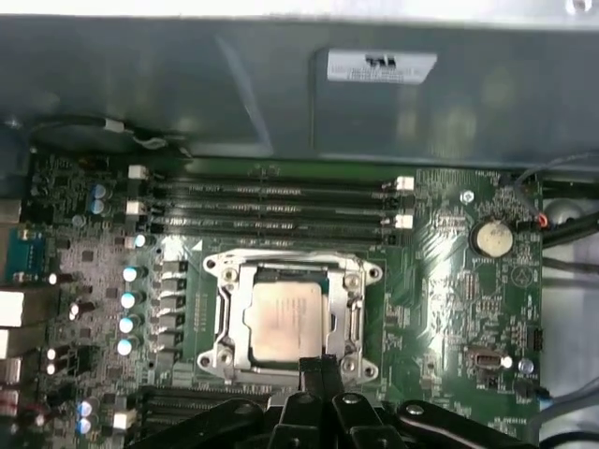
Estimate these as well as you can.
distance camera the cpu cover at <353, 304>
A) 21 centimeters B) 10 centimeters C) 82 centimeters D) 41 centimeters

A

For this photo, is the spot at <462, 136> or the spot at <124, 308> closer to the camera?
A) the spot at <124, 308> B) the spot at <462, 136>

B

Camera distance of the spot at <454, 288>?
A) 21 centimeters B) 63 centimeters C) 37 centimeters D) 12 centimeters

A

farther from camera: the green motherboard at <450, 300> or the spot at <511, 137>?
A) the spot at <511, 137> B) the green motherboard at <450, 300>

B

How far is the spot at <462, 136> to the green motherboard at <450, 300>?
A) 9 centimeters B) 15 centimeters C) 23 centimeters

A

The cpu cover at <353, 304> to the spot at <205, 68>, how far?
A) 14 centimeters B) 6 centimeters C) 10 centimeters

A

